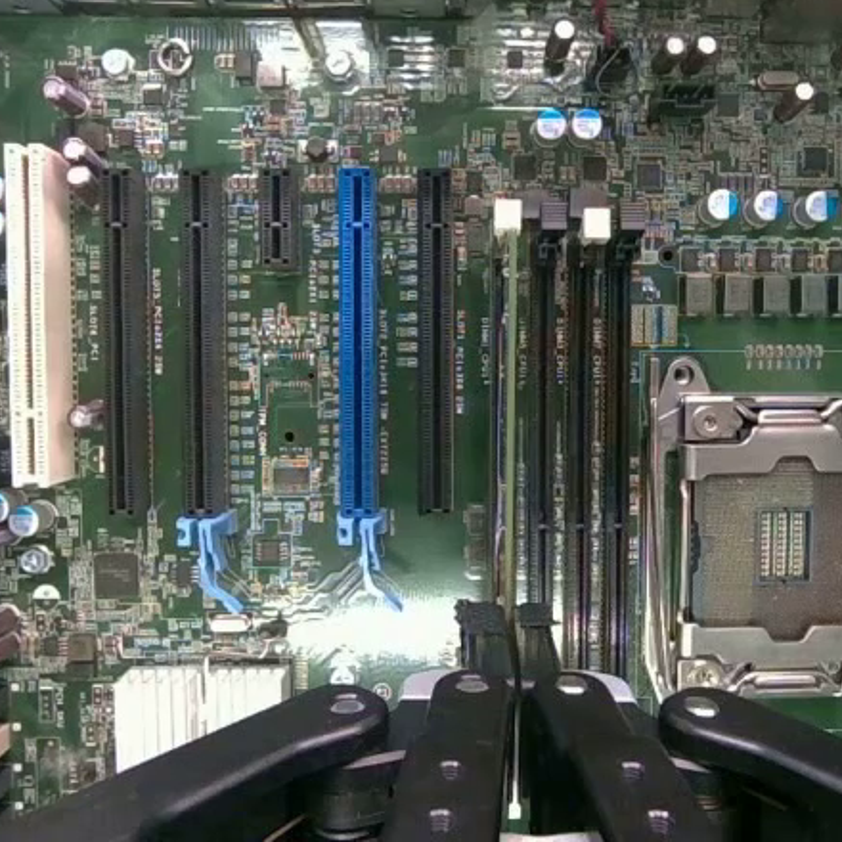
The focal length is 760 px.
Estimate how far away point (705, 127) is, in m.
0.204
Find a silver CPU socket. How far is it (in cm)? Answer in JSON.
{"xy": [783, 534], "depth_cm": 20.6}
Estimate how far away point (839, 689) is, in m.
0.206
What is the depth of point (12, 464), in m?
0.187
